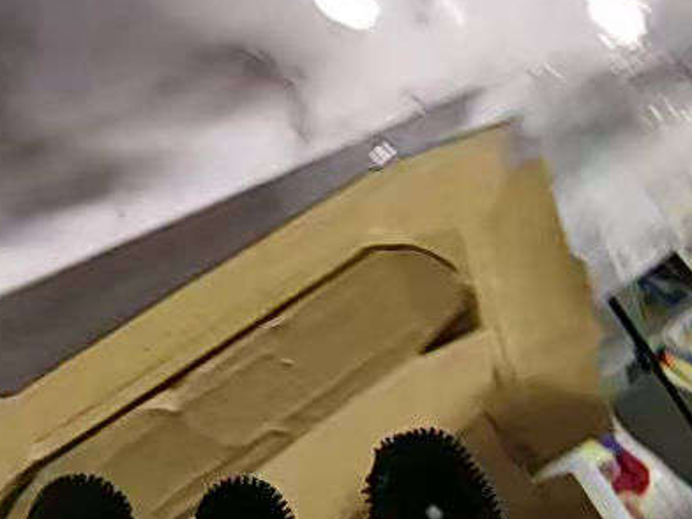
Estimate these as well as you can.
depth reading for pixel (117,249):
22 centimetres
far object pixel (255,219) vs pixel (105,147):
pixel (255,219)
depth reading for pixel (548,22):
26 centimetres
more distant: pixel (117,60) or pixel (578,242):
pixel (578,242)
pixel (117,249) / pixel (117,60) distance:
7 centimetres
